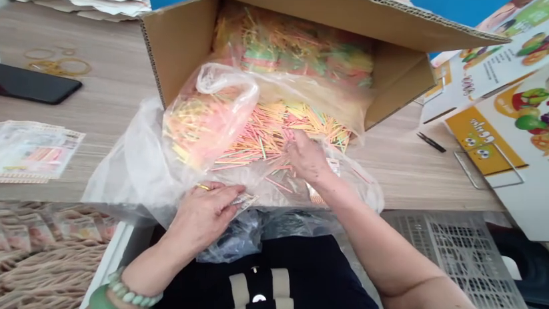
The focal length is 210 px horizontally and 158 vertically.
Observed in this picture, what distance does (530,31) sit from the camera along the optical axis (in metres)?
0.444

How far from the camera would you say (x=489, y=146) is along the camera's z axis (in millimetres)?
575

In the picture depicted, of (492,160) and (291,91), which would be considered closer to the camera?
(291,91)

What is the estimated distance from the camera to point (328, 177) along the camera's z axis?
0.326 metres

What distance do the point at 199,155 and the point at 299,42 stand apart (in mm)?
362

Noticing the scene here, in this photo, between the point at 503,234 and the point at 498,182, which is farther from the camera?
the point at 503,234

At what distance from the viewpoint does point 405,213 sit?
3.283 ft

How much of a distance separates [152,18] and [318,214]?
0.499 meters

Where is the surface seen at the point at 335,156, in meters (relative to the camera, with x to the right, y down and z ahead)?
(0.139, 0.005, 0.471)

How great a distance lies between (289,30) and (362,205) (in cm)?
45.3

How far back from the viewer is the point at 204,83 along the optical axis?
289 millimetres

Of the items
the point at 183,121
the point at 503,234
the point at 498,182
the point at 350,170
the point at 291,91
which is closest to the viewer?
the point at 291,91

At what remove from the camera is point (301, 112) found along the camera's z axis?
0.459 metres

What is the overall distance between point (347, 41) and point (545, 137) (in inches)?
22.33

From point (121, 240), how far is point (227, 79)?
0.431 m

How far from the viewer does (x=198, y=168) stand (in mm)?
353

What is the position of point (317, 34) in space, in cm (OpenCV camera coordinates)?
(9.5, -35.2, 41.0)

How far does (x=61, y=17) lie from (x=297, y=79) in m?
0.621

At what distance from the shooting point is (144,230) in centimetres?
45.1

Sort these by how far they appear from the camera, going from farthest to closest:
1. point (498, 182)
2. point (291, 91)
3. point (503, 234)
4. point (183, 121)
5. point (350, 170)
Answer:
point (503, 234), point (498, 182), point (350, 170), point (183, 121), point (291, 91)

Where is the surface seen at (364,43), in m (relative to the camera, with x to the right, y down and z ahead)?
(0.220, -0.360, 0.453)

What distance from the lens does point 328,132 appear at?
48.1 cm
